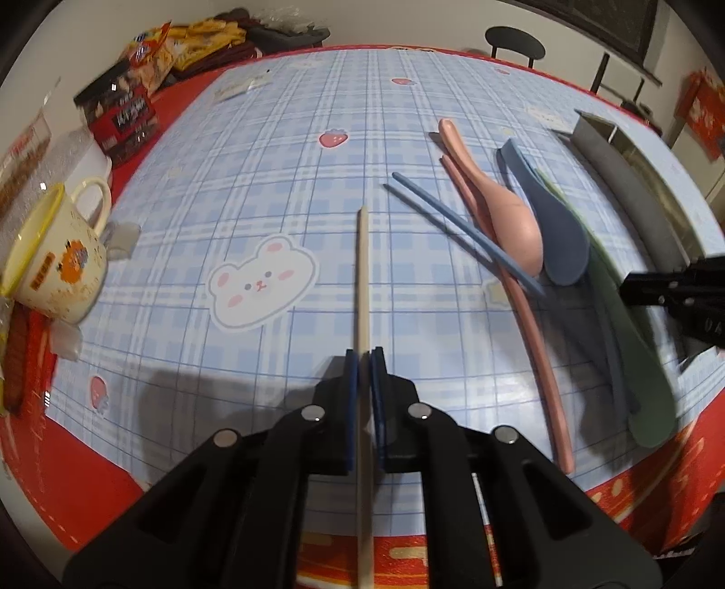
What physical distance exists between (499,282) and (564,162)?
0.18 meters

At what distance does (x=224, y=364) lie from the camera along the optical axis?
131mm

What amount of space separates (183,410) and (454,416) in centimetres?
14.1

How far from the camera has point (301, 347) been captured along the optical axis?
0.443 feet

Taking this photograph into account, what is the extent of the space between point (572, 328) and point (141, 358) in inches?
10.50

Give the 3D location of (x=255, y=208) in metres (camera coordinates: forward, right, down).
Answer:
(0.179, -0.074, -0.058)

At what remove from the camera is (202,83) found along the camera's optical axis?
0.35m

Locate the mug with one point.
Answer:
(55,267)

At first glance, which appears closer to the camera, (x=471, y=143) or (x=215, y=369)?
(x=215, y=369)

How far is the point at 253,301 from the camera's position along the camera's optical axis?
14.7 cm

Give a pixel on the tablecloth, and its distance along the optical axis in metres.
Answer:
(281,190), 0.185 metres

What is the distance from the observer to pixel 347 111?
23.4 cm

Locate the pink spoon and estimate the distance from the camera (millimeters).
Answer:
(508, 213), 148 millimeters

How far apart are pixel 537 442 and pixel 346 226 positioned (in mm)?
165

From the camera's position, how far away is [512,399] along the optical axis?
118mm

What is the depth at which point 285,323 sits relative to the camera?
0.14 meters

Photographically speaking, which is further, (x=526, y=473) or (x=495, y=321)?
(x=495, y=321)

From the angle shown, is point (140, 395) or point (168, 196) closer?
point (140, 395)

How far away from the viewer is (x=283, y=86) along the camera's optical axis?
0.28 metres

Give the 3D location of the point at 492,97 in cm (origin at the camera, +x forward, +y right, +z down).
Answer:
(25.8, 16.3, -24.3)
